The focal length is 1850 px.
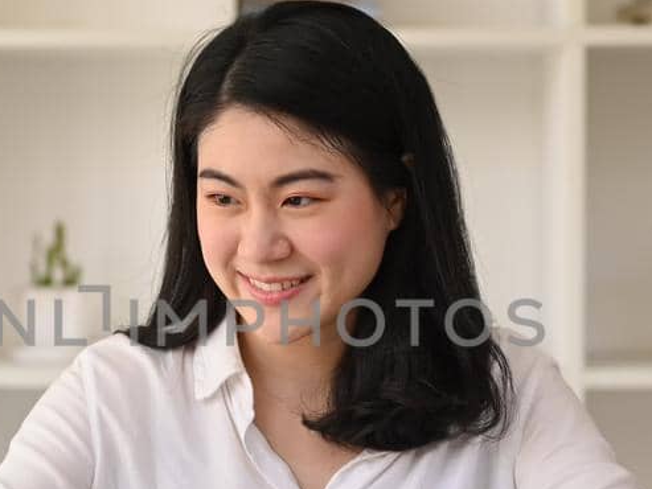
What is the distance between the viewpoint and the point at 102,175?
310 centimetres

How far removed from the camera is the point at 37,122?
3098 mm

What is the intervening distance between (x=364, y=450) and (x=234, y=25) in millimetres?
479

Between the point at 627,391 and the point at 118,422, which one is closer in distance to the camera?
the point at 118,422

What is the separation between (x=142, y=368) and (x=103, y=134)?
1.10 meters

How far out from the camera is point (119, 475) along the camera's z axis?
2024mm

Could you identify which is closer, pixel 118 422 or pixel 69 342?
pixel 118 422

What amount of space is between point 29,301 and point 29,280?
0.56 feet

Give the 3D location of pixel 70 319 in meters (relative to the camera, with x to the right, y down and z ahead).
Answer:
(-0.40, 0.12, 2.92)

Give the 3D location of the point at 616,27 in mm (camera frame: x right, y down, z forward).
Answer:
(434, -325, 2817)

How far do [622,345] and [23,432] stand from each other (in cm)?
141

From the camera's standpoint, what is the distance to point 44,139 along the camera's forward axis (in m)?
3.10

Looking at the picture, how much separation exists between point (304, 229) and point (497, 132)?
4.15 ft

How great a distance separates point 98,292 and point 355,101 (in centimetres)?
115

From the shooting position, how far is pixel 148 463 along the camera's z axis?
2024 mm

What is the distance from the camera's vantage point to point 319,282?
1942 millimetres

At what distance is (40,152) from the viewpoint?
310 cm

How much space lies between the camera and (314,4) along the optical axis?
2007 mm

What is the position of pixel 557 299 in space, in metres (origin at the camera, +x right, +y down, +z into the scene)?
(0.35, 0.08, 2.81)

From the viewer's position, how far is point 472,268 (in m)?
2.08
